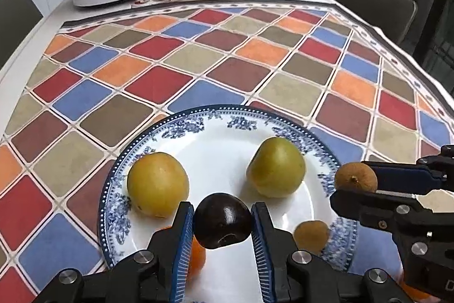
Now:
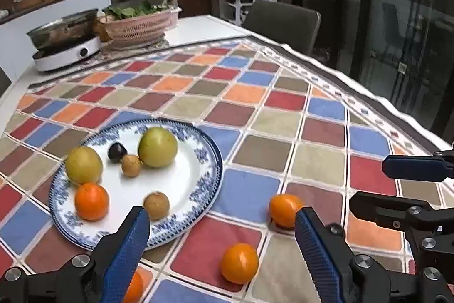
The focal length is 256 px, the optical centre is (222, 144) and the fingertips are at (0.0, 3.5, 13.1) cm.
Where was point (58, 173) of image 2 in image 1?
[111, 182]
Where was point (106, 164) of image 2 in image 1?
[189, 176]
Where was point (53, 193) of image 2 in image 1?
[104, 216]
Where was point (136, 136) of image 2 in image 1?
[231, 132]
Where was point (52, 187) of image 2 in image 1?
[102, 207]
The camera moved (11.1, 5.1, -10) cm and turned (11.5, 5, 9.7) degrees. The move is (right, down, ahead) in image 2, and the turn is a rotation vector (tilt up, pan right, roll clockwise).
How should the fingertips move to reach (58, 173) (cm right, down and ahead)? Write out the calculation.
Match in image 1: (111, 182)
Lens distortion: large, but it mostly cancels out here
With the camera's turn undone = (111, 182) rotated by (-11.5, -5, -9.7) degrees = (89, 262)
Shift in y = 262 − 173 = 89 px
Pixels from centre = 262 − 144 = 118 px
Depth = (focal length × move down − pixels from centre × move ahead) ÷ shift = (256 × 5.1 − 118 × (-10)) ÷ 89 = (1305.6 − (-1180)) ÷ 89 = 2485.6 ÷ 89 = 27.9 cm
Right of the camera ≈ -21.0 cm
Down from the camera ≈ 3.7 cm
From the fingertips = (right, down, depth) − fingertips = (-21.0, 3.7, 27.9) − (0.0, 3.5, 13.1) = (-21.0, 0.2, 14.8) cm
Between the fingers? no
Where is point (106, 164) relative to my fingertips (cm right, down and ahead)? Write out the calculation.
Match in image 1: (189, 176)
Lens distortion: small
With the camera's turn undone = (189, 176) rotated by (-11.5, -5, -9.7) degrees = (175, 238)
Shift in y = 238 − 164 = 74 px
Pixels from centre = 238 − 144 = 94 px
Depth = (focal length × move down − pixels from centre × move ahead) ÷ shift = (256 × 5.1 − 94 × (-10)) ÷ 74 = (1305.6 − (-940)) ÷ 74 = 2245.6 ÷ 74 = 30.3 cm
Right of the camera ≈ -14.9 cm
Down from the camera ≈ 2.5 cm
From the fingertips = (right, down, depth) − fingertips = (-14.9, 2.5, 30.3) − (0.0, 3.5, 13.1) = (-14.9, -1.0, 17.2) cm
Between the fingers? no
